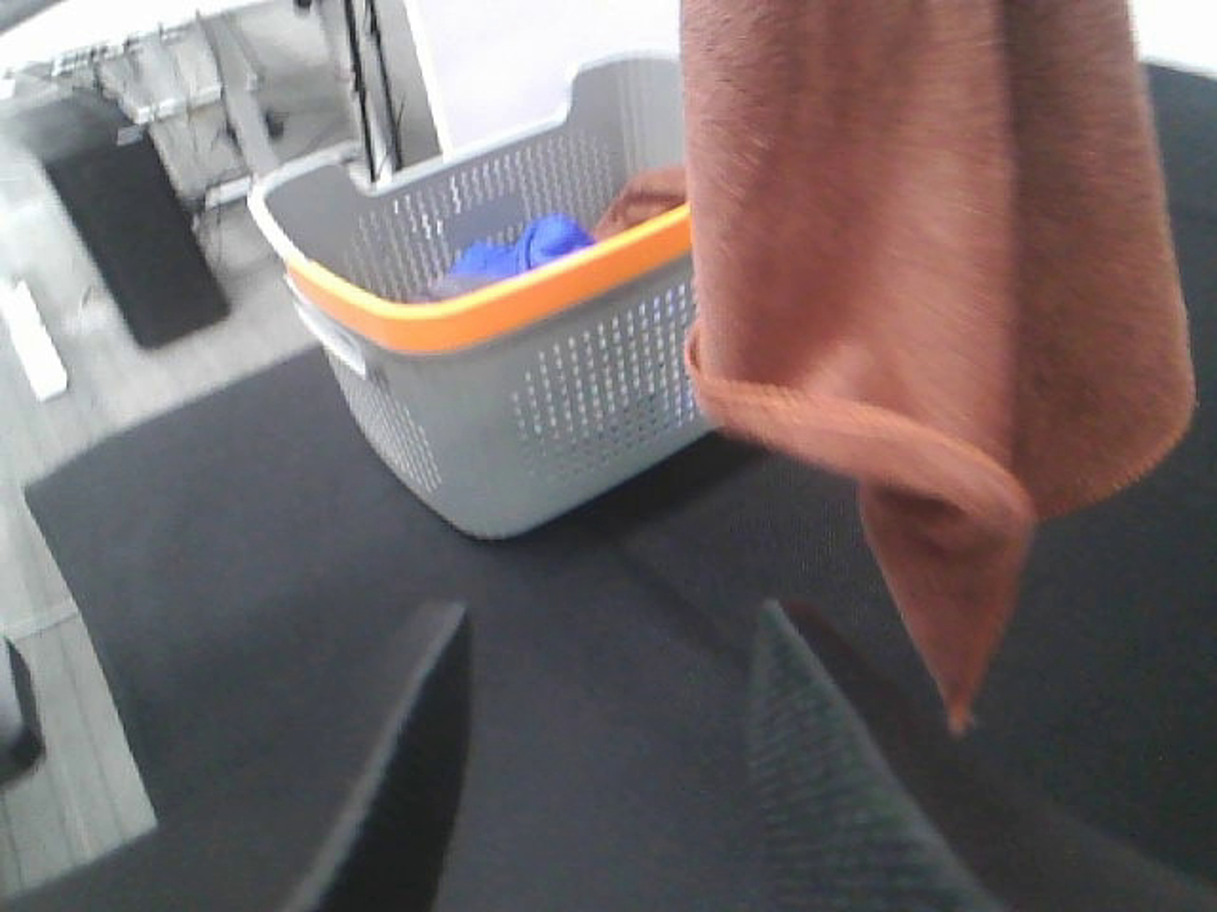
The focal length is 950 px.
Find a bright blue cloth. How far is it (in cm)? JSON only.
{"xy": [556, 236], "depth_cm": 67.7}
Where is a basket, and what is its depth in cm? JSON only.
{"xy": [514, 398], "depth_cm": 52.2}
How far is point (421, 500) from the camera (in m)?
0.662
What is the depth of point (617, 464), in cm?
60.5
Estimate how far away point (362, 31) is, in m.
2.383
